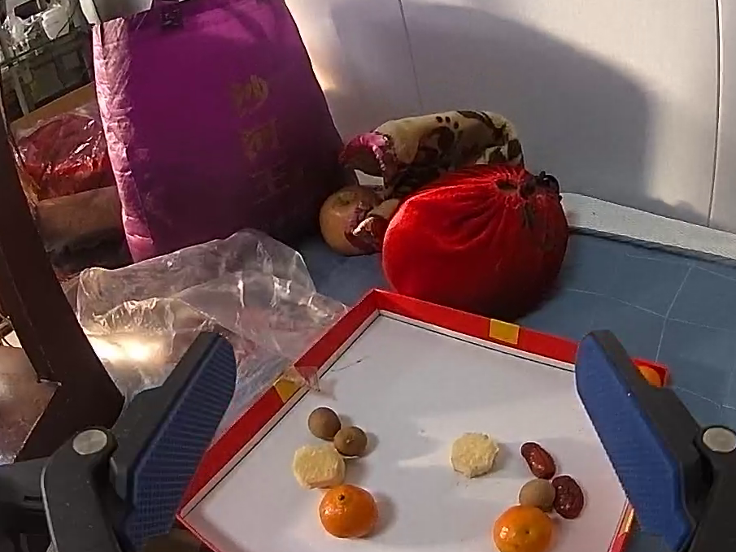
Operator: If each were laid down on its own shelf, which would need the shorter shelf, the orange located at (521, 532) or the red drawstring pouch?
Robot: The orange
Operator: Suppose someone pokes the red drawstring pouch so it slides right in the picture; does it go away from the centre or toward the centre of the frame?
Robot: Away from the centre
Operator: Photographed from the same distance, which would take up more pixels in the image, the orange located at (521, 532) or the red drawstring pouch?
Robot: The red drawstring pouch
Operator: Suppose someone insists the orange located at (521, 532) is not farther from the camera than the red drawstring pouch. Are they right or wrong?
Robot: Right
